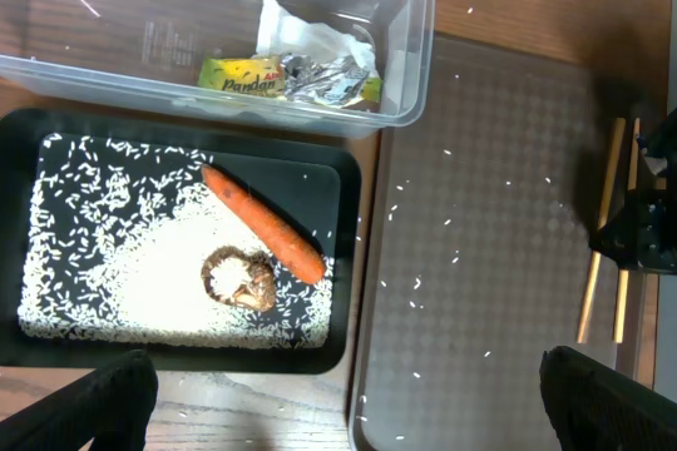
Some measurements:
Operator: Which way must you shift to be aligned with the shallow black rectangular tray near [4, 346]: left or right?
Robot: left
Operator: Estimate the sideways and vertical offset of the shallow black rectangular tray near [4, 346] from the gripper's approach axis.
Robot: left by 0.269 metres, down by 0.151 metres
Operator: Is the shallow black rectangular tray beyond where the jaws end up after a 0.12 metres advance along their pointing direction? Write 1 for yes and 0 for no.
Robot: 1
